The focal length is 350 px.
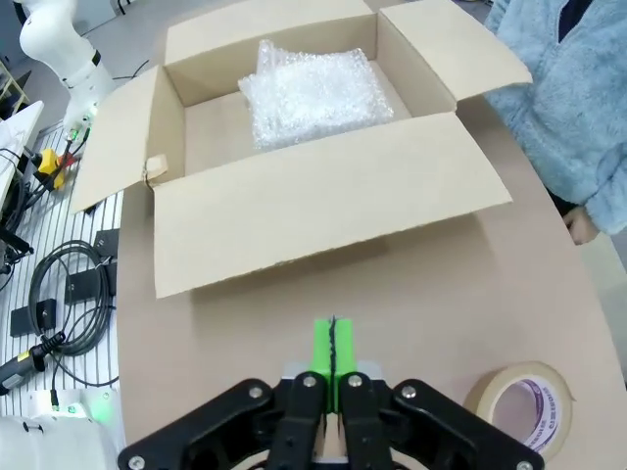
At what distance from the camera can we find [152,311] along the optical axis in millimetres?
388

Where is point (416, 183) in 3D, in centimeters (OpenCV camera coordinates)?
(9.4, -5.4, 30.5)

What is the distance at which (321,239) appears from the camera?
0.289 metres

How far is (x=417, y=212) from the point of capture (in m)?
0.291

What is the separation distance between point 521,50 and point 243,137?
1.601ft

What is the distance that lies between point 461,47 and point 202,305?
1.499 feet

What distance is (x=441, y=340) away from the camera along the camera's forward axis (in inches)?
13.48

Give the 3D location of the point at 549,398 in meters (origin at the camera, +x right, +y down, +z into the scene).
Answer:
(0.235, 0.154, 0.267)

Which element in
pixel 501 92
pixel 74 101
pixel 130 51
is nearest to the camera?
pixel 501 92

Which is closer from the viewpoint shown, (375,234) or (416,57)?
(375,234)

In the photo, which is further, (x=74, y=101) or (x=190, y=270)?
(x=74, y=101)

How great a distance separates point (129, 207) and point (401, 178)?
0.383m

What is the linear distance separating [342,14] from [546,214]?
41.9 centimetres

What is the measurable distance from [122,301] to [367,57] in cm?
53.5

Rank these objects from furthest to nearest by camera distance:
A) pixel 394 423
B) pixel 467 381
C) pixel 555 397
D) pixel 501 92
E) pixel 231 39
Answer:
pixel 501 92
pixel 231 39
pixel 467 381
pixel 555 397
pixel 394 423

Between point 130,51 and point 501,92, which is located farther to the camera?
point 130,51

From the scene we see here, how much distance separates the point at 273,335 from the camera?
0.363 meters

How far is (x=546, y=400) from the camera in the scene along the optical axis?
0.273m

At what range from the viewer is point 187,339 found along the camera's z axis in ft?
1.210

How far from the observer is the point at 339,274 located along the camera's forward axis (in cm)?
38.7

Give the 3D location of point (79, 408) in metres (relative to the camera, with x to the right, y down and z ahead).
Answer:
(-0.398, 0.282, 0.451)

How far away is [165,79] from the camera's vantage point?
45.8cm

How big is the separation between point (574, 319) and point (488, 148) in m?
0.262
